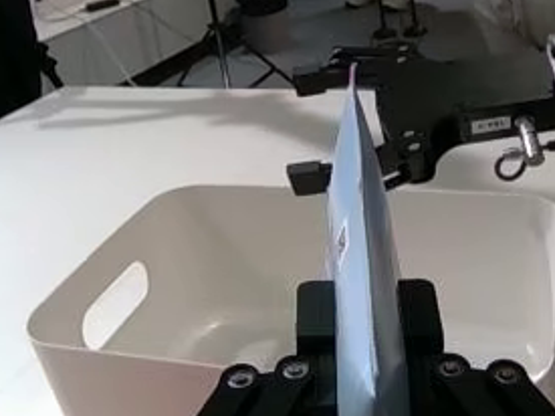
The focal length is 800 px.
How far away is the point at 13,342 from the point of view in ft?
2.238

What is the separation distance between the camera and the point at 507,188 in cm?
75.7

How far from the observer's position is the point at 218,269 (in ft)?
2.026

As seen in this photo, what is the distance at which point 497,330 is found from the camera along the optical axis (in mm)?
545

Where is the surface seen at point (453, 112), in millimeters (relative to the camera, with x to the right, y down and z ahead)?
(98, -53, 435)

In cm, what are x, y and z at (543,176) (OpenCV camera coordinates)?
(26.3, -3.0, 76.9)

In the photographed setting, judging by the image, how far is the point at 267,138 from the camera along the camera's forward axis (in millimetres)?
983

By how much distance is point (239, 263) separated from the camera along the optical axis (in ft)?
2.004

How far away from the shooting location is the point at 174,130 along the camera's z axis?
1.072m

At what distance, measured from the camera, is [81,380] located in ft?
1.465

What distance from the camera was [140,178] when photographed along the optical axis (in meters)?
0.945

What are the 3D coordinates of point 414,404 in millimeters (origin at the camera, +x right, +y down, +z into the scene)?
(25, 35, 148)
